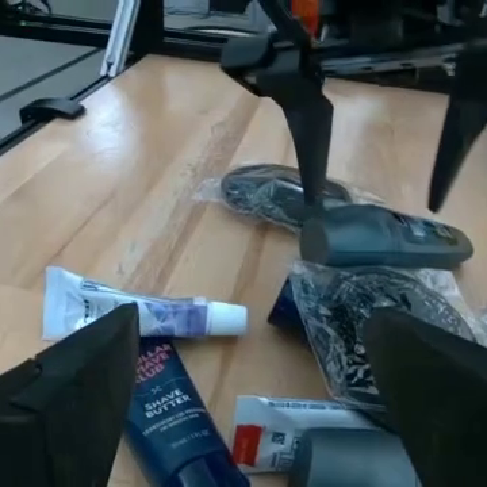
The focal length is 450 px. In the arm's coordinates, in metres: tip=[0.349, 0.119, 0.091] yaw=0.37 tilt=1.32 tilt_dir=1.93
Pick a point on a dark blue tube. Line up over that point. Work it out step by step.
Dark blue tube: pixel (172, 420)
Where the gripper would land: (232, 469)
Gap right in the picture ≈ -0.021 m
Gap up in the picture ≈ 0.017 m
Picture right, in the arm's axes = (cos(yaw), sin(yaw)) = (cos(0.37), sin(0.37)) = (0.932, 0.362)
Picture up, in the arm's axes = (-sin(yaw), cos(yaw)) = (-0.362, 0.932)
Move = gap right · picture right + gap up · picture up = -0.021 · (0.932, 0.362) + 0.017 · (-0.362, 0.932) = (-0.026, 0.008) m
Target = tip + move = (0.349, 0.119) + (-0.026, 0.008) = (0.323, 0.127) m
Length of the move = √((-0.026)² + 0.008²) = 0.027 m
Lined up before the move (within 0.02 m)? 0.027 ≥ 0.02, so no
